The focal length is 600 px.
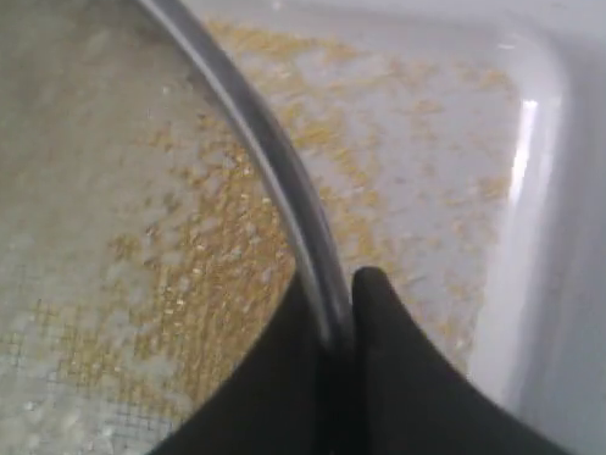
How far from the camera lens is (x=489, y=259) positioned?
0.679ft

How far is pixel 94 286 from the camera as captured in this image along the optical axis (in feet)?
0.470

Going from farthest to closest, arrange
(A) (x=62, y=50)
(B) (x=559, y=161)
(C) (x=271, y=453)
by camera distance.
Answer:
1. (B) (x=559, y=161)
2. (A) (x=62, y=50)
3. (C) (x=271, y=453)

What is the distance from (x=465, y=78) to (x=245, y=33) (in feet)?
0.277

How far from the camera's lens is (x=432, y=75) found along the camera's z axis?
211mm

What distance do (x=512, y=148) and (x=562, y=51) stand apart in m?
0.036

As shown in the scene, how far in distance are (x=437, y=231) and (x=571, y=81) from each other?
0.220 feet

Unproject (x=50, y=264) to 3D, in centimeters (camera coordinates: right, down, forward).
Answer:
(-5.8, 0.8, 14.3)

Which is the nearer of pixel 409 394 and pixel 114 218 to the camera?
pixel 409 394

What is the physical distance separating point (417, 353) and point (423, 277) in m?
0.120

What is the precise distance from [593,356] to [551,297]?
0.023 metres

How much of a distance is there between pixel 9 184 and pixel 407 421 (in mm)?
109

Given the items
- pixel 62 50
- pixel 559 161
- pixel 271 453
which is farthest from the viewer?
pixel 559 161

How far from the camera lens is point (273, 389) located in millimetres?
83

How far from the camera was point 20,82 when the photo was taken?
0.139m

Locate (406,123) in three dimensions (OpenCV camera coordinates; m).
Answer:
(0.037, -0.037, 0.213)

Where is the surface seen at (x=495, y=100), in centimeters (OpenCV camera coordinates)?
(6.8, -4.4, 20.6)

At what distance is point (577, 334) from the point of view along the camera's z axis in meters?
0.203

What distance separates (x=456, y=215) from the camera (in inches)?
8.24

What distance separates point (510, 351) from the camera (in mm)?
203

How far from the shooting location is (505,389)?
0.203m

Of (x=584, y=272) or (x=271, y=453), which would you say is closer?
(x=271, y=453)

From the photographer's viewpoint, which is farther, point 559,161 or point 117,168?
point 559,161
